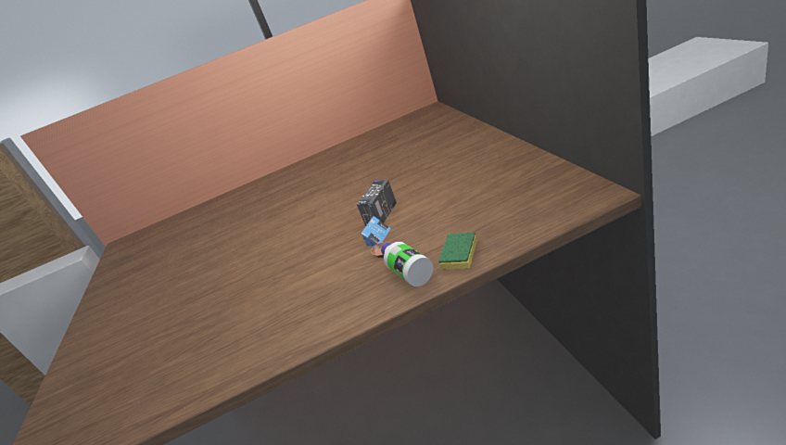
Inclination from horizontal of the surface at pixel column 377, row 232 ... 47°
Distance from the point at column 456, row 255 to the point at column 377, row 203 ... 30cm
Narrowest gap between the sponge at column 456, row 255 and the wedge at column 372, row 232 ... 18cm
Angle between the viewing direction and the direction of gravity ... 60°
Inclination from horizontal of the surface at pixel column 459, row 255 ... 1°
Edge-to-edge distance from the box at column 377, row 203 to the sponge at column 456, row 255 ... 22cm
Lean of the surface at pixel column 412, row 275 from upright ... 0°
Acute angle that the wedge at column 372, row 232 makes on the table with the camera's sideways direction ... 66°
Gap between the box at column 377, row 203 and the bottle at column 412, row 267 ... 15cm
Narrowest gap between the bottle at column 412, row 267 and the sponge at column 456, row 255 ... 2cm
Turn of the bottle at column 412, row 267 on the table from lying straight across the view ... 58°
